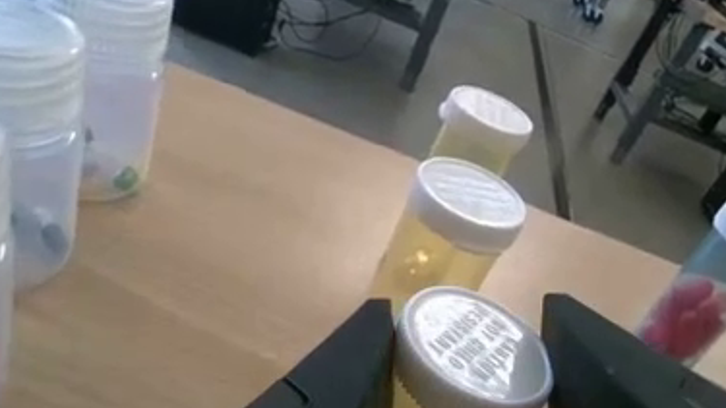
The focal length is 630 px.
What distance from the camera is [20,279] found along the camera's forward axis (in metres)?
0.151

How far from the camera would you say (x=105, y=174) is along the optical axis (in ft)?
0.621

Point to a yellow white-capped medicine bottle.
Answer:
(463, 389)

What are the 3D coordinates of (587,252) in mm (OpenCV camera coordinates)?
(97, 21, 263)

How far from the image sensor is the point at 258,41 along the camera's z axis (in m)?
2.701

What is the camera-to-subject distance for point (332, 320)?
18.6 cm

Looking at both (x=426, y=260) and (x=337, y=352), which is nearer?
(x=337, y=352)

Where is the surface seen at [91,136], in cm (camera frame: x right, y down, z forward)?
(-7.4, -1.9, 18.0)

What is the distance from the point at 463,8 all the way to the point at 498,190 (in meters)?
4.233

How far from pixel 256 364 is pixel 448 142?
8.1 centimetres

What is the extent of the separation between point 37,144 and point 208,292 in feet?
0.209

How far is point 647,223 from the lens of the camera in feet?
8.469

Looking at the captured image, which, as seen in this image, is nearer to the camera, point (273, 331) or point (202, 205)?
point (273, 331)

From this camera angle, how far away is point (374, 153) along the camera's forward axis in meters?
0.269

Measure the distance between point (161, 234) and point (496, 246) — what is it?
0.348ft

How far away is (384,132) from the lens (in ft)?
8.177

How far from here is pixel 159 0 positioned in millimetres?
171

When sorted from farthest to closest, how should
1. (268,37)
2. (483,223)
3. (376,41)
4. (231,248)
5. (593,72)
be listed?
(593,72), (376,41), (268,37), (231,248), (483,223)
